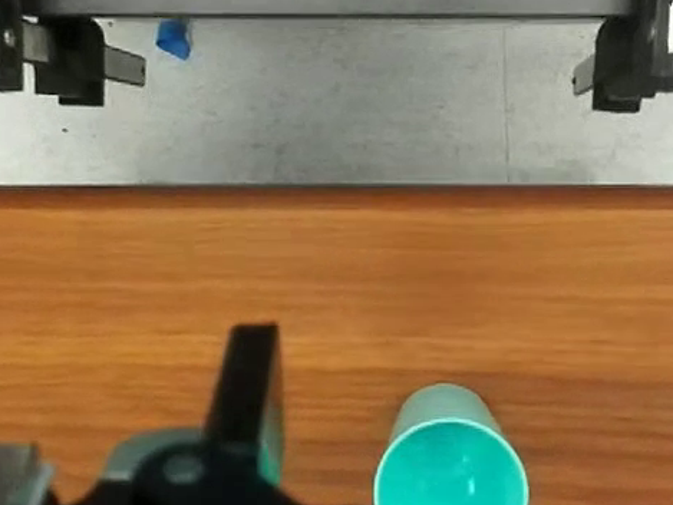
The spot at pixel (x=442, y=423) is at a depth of 38.0 cm.
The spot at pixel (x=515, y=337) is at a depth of 39.0 cm.
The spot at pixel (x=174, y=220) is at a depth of 39.8 cm.
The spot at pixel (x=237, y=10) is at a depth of 43.4 cm.
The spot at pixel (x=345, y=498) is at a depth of 40.3 cm.
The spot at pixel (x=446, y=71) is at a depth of 110.2 cm.
